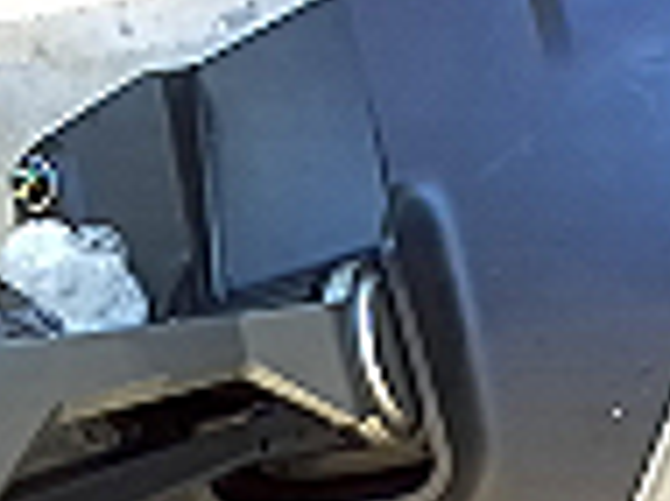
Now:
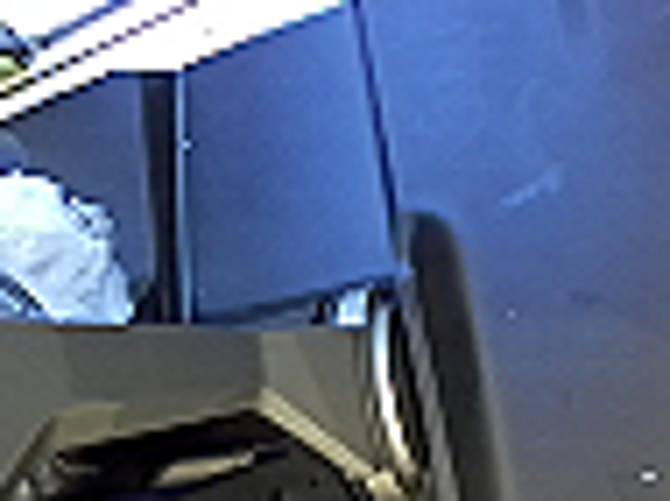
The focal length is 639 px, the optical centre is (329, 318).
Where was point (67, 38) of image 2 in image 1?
out of view
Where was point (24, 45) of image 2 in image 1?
out of view
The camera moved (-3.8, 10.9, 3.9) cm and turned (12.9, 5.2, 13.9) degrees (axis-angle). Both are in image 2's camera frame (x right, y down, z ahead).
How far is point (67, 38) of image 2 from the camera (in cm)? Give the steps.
Same point in image 1: out of view, so can't triangulate
Estimated depth ≈ 82.8 cm
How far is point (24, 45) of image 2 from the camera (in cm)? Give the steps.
Same point in image 1: out of view, so can't triangulate
Estimated depth ≈ 84.9 cm
